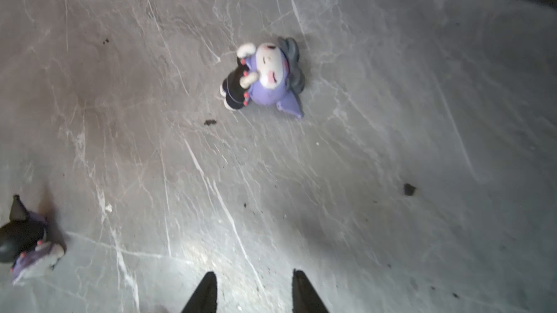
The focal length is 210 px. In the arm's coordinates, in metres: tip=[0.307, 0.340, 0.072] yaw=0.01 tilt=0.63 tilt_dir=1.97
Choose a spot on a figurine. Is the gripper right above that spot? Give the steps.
Figurine: at (266, 79)
Spot straight below the gripper: (273, 246)
Gap right in the picture ≈ 0.003 m
Gap up in the picture ≈ 0.098 m
Picture right, in the arm's axes = (cos(yaw), sin(yaw)) = (cos(0.01), sin(0.01)) = (1.000, 0.010)
Picture up, in the arm's axes = (-sin(yaw), cos(yaw)) = (-0.010, 1.000)
Move = gap right * picture right + gap up * picture up = 0.003 * (1.000, 0.010) + 0.098 * (-0.010, 1.000) = (0.002, 0.098) m
New position = tip + move = (0.307, 0.340) + (0.002, 0.098) = (0.309, 0.438) m
Distance to move = sqrt(0.002^2 + 0.098^2) = 0.098 m
Lined up (within 0.02 m)? 0.098 >= 0.02, so no
